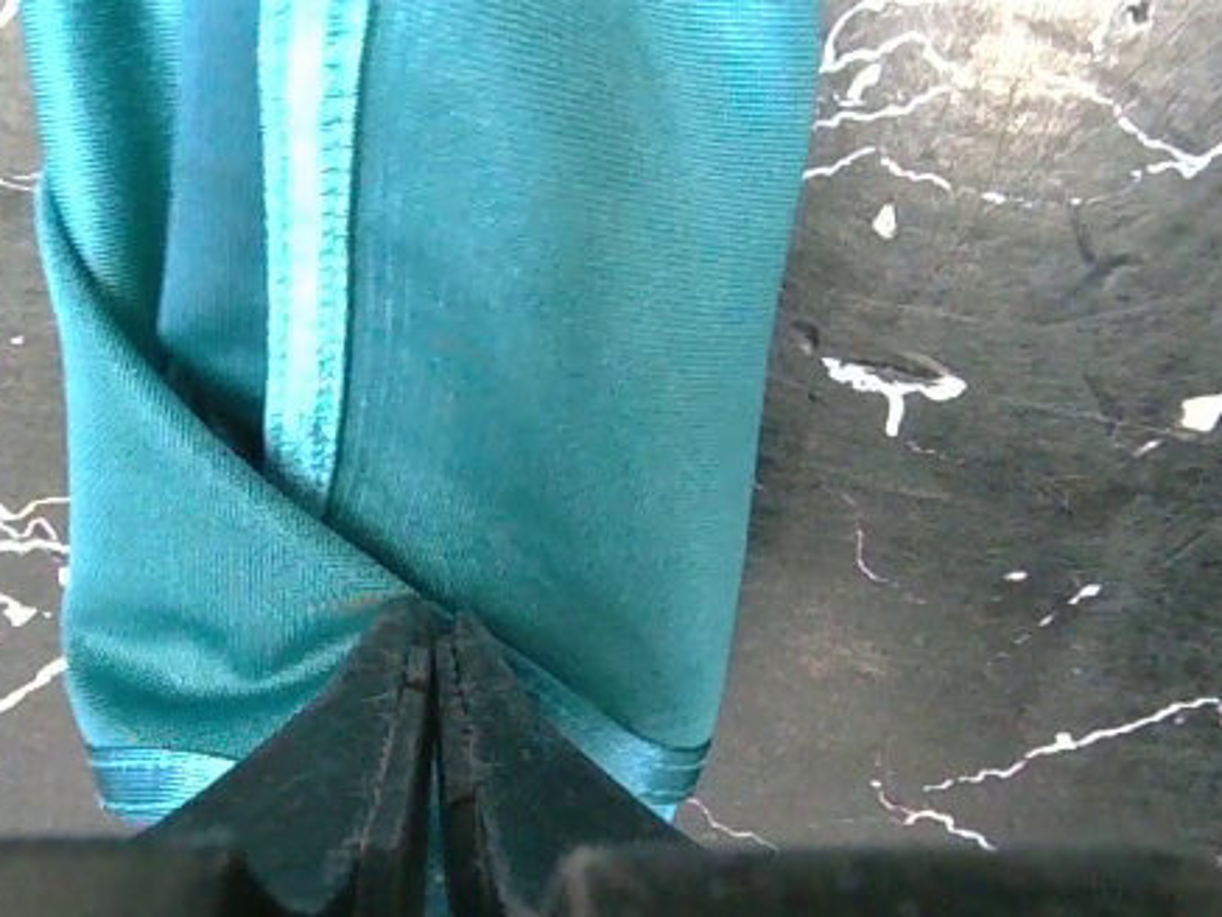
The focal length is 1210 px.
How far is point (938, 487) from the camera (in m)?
0.146
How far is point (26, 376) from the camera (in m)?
0.161
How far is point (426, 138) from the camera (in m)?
0.120
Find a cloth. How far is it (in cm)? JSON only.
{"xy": [418, 23], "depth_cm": 11.7}
